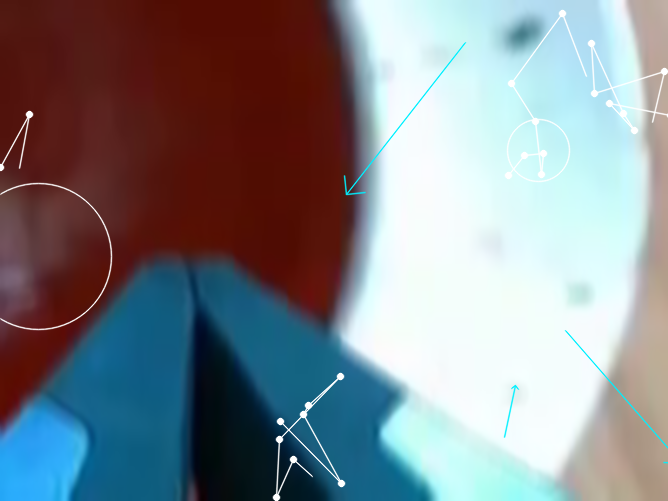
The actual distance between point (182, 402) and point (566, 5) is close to 146 millimeters.
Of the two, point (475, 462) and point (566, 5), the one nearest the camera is point (475, 462).
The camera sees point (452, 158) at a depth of 207 millimeters.
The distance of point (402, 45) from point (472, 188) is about 29 millimeters.
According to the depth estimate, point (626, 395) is 228 millimeters from the camera.
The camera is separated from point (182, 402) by 76 millimeters.
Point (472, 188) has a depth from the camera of 208 millimeters.
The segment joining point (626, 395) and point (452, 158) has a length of 58 millimeters.
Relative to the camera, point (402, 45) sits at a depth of 202 millimeters.
